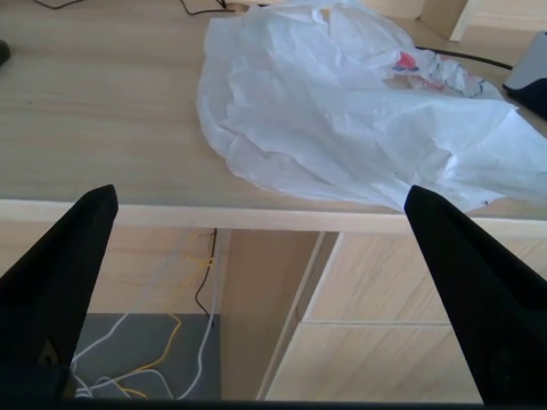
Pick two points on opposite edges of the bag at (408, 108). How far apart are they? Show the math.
True size ≈ 25.7 cm
Edge pixels: (198, 84), (526, 122)
Size in pixels = √((526 − 198)² + (122 − 84)²) = 330 px
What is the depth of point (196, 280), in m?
1.126
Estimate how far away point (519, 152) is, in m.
0.217
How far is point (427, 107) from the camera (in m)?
0.199
